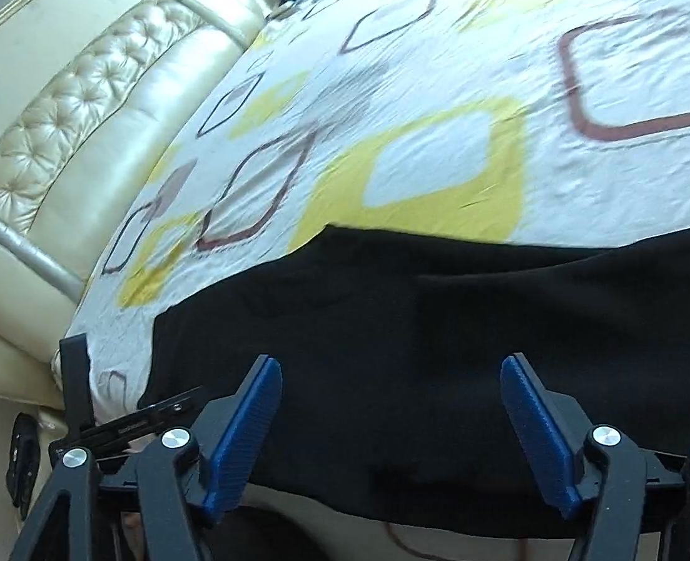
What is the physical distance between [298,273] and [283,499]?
20.5 centimetres

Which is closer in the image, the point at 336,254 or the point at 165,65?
the point at 336,254

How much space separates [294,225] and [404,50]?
354 millimetres

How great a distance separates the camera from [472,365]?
8.68 inches

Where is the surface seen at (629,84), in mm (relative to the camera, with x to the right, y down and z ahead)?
(257, -181, 247)

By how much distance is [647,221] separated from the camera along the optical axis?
0.20m

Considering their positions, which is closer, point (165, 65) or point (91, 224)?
point (91, 224)

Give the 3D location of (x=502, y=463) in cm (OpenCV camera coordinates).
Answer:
(8.0, 9.8, 17.5)

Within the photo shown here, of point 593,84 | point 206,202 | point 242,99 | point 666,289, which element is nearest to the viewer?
point 666,289

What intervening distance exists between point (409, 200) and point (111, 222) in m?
1.02

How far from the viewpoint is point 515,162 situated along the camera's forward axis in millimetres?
290

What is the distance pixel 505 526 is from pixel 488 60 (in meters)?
0.47

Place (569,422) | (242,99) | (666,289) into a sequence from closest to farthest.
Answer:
(569,422)
(666,289)
(242,99)

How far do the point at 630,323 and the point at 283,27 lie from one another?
1.65 metres

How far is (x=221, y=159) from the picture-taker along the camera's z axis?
752 mm

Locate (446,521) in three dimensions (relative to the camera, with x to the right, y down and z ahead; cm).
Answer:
(5.4, 14.0, 18.4)

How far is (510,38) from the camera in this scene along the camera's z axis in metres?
0.39

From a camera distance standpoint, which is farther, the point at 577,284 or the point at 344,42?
the point at 344,42

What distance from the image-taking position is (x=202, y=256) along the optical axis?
55.3 centimetres

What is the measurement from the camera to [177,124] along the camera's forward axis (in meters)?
1.20

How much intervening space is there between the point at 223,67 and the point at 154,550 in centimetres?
163.8

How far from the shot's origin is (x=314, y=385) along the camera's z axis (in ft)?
0.95

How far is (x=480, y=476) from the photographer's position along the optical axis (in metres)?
0.18
